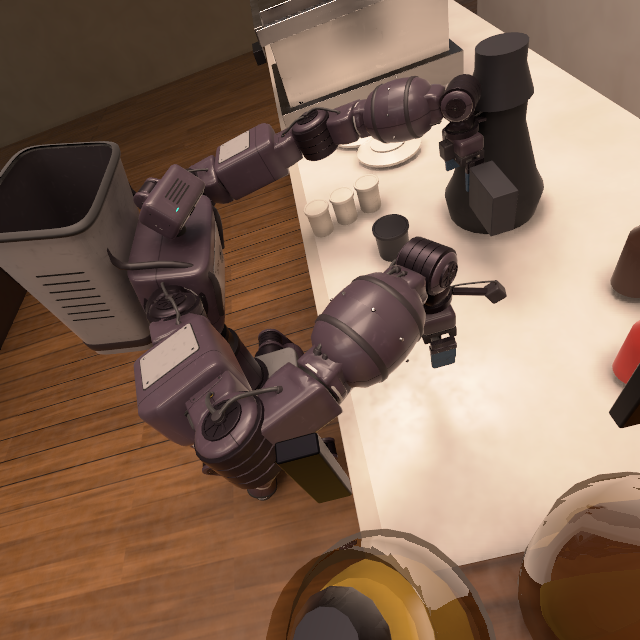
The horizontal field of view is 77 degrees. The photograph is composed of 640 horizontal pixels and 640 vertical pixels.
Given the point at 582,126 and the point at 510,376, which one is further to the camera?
the point at 582,126

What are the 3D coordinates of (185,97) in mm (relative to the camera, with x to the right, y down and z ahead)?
(-1731, -2864, 5187)

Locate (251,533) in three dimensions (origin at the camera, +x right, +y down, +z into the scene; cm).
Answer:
(-28.5, 88.9, 167.8)

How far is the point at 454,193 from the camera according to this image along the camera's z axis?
104.1 centimetres

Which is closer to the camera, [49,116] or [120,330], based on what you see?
[120,330]

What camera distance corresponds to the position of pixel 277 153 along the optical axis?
0.997 meters

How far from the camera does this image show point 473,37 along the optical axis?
1.776 meters

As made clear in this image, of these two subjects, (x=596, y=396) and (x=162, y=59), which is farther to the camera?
(x=162, y=59)

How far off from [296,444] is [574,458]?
0.633 meters

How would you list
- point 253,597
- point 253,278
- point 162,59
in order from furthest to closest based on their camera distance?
point 162,59, point 253,278, point 253,597

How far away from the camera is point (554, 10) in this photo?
255.2cm

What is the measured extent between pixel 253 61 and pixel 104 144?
5353mm

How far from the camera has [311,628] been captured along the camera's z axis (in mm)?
208

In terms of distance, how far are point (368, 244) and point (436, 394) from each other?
50.1 cm

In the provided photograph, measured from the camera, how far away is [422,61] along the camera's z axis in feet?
5.049

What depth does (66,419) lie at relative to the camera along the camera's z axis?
234.9cm

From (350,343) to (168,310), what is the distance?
0.422 meters

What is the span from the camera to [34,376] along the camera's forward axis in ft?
8.725

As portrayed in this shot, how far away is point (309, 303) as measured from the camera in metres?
2.385

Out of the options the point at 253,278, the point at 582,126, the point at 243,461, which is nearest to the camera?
the point at 243,461

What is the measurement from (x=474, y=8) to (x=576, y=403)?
5241mm

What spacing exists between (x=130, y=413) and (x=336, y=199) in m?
1.771

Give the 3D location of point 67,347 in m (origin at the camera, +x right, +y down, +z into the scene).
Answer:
(-1.723, 0.188, 2.750)
